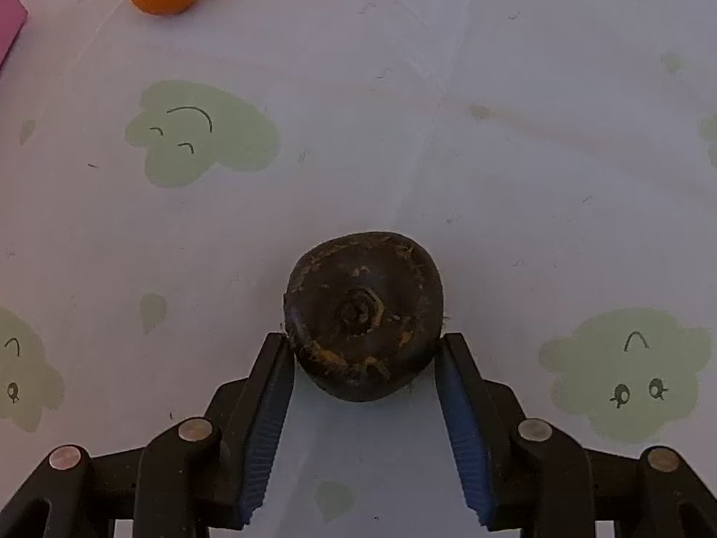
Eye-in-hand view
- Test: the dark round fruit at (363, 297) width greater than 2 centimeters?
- yes
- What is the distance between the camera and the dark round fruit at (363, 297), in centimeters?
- 11.0 centimeters
